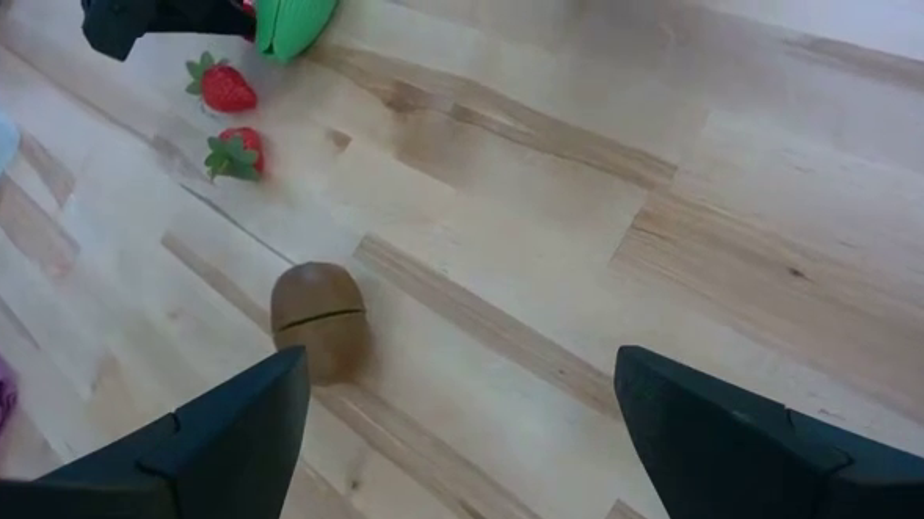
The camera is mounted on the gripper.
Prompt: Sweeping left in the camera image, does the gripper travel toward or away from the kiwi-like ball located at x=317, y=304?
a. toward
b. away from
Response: a.

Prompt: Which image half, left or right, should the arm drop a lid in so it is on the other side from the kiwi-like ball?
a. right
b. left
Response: a.

